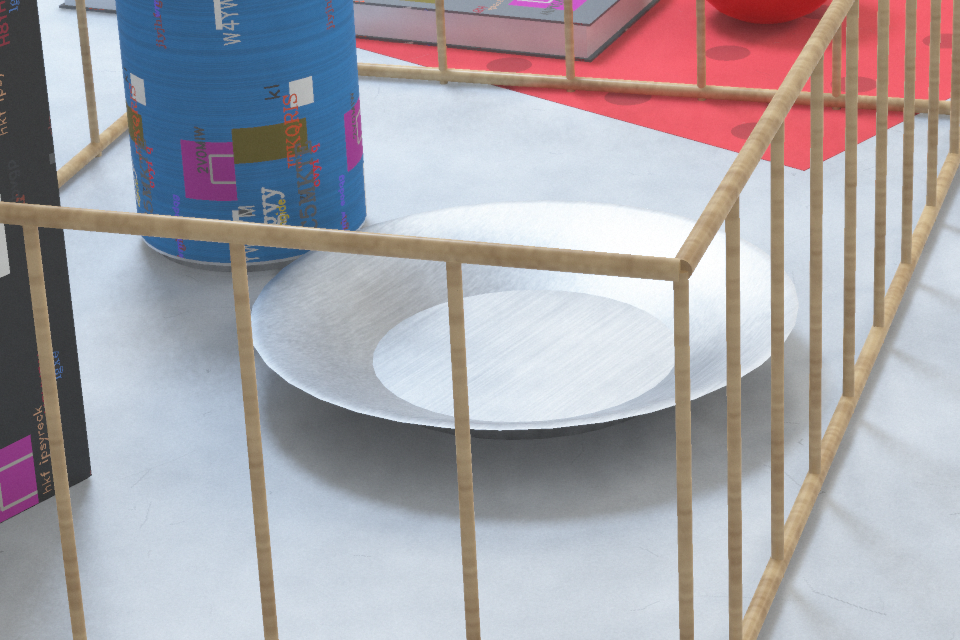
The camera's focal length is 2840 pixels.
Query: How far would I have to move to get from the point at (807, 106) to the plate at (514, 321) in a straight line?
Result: About 0.208 meters.
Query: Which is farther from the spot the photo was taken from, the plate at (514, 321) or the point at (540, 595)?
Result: I think the plate at (514, 321).
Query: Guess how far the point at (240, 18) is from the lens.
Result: Roughly 0.853 meters from the viewpoint.
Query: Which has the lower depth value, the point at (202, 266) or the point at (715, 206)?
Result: That's the point at (715, 206).
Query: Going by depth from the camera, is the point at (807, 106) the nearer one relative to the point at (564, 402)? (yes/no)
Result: no
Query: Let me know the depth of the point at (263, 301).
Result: It's 0.825 meters away.
